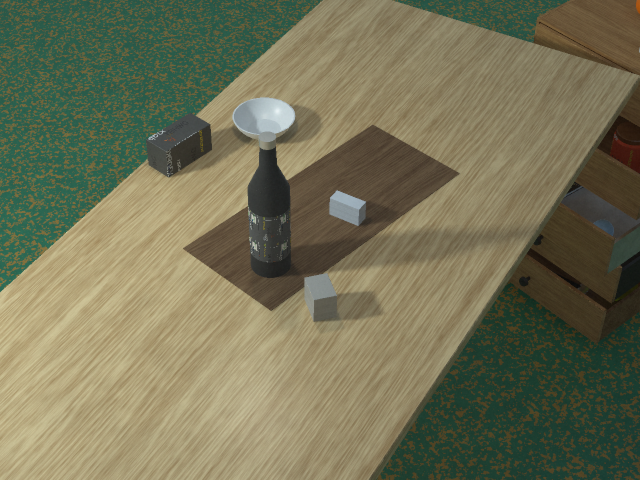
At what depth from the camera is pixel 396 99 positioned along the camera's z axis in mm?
2665

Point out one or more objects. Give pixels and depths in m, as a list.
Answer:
- box (179, 144): 2.434 m
- bowl (263, 117): 2.601 m

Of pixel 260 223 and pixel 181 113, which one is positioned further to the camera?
pixel 181 113

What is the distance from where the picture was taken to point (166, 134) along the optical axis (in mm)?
2454

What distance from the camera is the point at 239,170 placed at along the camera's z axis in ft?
8.128

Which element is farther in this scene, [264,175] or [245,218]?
[245,218]

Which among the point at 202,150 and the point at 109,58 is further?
the point at 109,58

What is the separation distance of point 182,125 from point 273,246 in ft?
1.404

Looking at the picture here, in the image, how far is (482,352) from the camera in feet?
10.274

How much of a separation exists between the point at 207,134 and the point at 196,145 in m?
0.034

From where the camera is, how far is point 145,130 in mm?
3824

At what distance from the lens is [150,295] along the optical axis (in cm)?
220.7

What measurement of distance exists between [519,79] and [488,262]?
0.618m

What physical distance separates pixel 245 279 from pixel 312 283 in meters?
0.151

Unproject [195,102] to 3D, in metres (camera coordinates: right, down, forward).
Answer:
(-0.407, -0.450, 3.937)

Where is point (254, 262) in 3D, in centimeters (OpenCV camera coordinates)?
(-12.1, 4.2, 223.4)

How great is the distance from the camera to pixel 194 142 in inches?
97.20

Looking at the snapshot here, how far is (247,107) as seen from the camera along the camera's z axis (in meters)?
2.592
